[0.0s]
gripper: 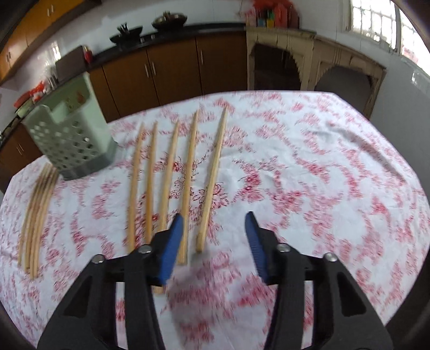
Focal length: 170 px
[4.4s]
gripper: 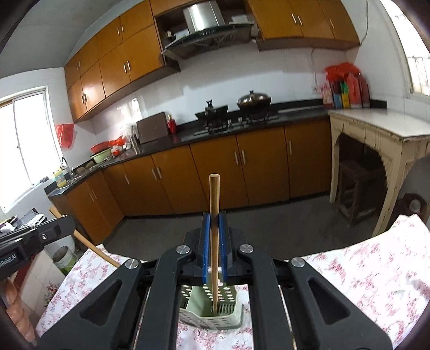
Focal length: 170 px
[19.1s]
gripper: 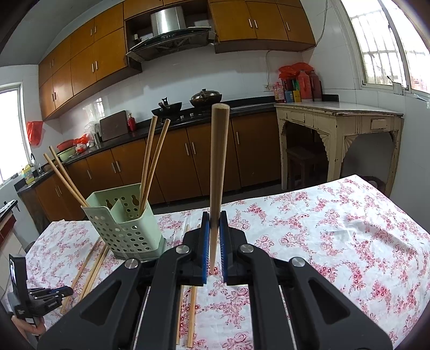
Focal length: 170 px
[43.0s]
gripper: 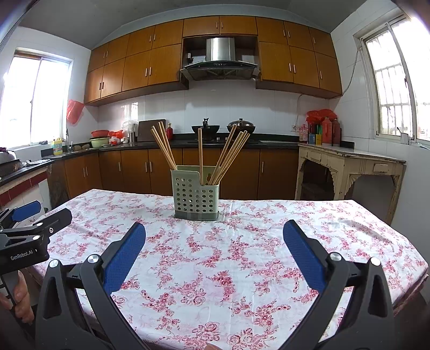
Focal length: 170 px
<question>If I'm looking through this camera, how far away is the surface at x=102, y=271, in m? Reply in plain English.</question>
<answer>From the lens, the surface at x=102, y=271 is about 0.057 m away.</answer>
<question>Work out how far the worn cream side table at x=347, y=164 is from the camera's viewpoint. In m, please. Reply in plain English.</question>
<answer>From the lens, the worn cream side table at x=347, y=164 is about 0.713 m away.</answer>
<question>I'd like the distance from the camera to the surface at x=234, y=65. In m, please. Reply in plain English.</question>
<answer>In camera coordinates, the surface at x=234, y=65 has a depth of 1.467 m.</answer>
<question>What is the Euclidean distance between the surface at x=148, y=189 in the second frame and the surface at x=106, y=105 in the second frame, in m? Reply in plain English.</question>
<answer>From the surface at x=148, y=189 in the second frame to the surface at x=106, y=105 in the second frame it is 1.302 m.</answer>
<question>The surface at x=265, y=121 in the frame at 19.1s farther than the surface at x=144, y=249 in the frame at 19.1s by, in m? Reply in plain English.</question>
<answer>Compared with the surface at x=144, y=249 in the frame at 19.1s, the surface at x=265, y=121 in the frame at 19.1s is farther from the lens by 1.047 m.</answer>
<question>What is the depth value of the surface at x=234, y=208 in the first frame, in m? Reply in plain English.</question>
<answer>From the lens, the surface at x=234, y=208 in the first frame is about 0.167 m away.</answer>
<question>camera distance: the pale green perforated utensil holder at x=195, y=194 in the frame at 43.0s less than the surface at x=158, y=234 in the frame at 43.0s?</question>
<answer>no</answer>
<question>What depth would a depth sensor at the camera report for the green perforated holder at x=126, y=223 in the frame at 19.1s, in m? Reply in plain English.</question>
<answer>The green perforated holder at x=126, y=223 in the frame at 19.1s has a depth from the camera of 0.241 m.</answer>
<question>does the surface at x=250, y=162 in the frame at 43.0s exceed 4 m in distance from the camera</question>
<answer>no</answer>
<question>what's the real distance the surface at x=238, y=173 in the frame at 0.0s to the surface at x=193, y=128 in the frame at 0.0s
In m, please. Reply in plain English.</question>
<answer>The actual distance between the surface at x=238, y=173 in the frame at 0.0s and the surface at x=193, y=128 in the frame at 0.0s is close to 0.116 m.</answer>
